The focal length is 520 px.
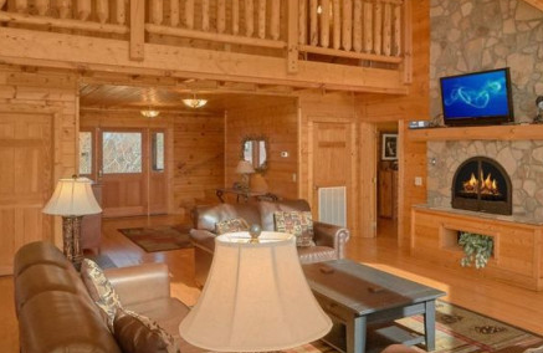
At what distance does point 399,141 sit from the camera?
24.9 ft

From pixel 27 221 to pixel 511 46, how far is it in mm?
5959

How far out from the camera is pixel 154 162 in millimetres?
11927

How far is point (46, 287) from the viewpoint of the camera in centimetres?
239

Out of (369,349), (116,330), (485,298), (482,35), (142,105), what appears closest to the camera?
(116,330)

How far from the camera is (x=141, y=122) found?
38.5 feet

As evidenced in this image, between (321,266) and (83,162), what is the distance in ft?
27.0

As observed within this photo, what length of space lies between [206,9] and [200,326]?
15.2 ft

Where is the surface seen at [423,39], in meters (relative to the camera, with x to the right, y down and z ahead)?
(2.09, -1.89, 7.01)

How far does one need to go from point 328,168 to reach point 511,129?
308cm

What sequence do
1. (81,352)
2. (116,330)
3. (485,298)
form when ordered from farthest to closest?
(485,298) → (116,330) → (81,352)

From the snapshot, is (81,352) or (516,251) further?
(516,251)

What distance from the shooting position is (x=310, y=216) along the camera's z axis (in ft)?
19.0

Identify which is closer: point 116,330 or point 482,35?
point 116,330

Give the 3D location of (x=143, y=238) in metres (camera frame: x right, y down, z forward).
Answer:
(-2.11, 1.03, 8.86)

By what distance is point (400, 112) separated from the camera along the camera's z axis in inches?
295

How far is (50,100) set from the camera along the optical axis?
6218mm

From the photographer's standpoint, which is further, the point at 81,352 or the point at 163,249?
the point at 163,249

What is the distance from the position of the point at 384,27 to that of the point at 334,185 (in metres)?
2.51

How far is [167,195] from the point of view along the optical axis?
1196 cm

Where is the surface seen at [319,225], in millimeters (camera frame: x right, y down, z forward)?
(546, 542, 5738)

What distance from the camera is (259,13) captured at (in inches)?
223

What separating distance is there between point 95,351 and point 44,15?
12.7 ft
